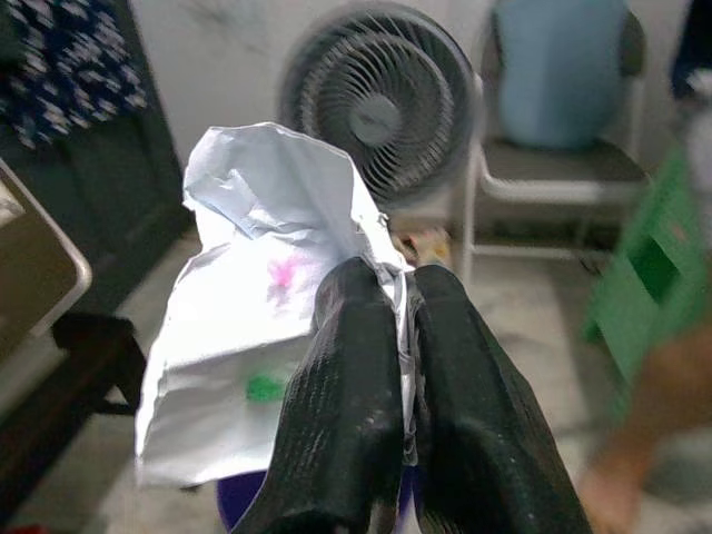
1. is the spot at (375, 147) behind the crumpled white wrapper located at (268, 302) depth-wise
A. No
B. Yes
B. Yes
2. How far does the camera sit from the spot at (234, 463)?
A. 164 mm
B. 68 mm
C. 105 mm
D. 257 mm
C. 105 mm
3. In this photo, does the spot at (199, 195) lie less than 95 mm from the point the shot was taken from?
A. Yes
B. No
B. No
4. how far away is the spot at (362, 278) from the spot at (199, 195)
A. 145 mm
B. 72 mm
B. 72 mm
5. Is the separation between the spot at (362, 278) and the camera under 200 mm?
A. No
B. Yes
B. Yes
6. Report the depth value at the spot at (416, 300).
A. 125 mm
B. 79 mm
B. 79 mm
7. Which is the far one, the spot at (282, 435) or the spot at (132, 68)?
A. the spot at (282, 435)
B. the spot at (132, 68)
B. the spot at (132, 68)
8. What distance separates the crumpled white wrapper located at (268, 302) from the spot at (416, 300)?
A. 103 mm
B. 50 mm
B. 50 mm
